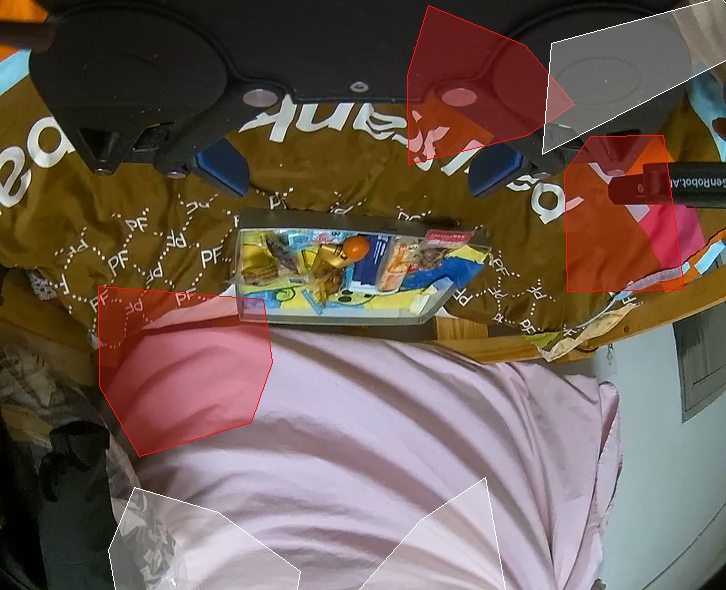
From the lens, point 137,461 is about 505 mm away.
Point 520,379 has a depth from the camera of 679 mm.
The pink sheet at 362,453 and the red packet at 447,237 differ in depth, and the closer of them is the red packet.
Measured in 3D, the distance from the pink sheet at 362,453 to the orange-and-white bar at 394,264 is 370 mm.
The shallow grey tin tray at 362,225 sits 413 mm from the camera.
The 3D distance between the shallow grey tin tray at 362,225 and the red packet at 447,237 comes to 110 mm.
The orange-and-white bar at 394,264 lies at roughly 473 mm from the camera.
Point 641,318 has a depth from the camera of 506 mm.
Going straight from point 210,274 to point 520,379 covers 664 mm.
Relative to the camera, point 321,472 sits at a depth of 550 mm.
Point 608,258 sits 381 mm from the camera.
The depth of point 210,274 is 449 mm.
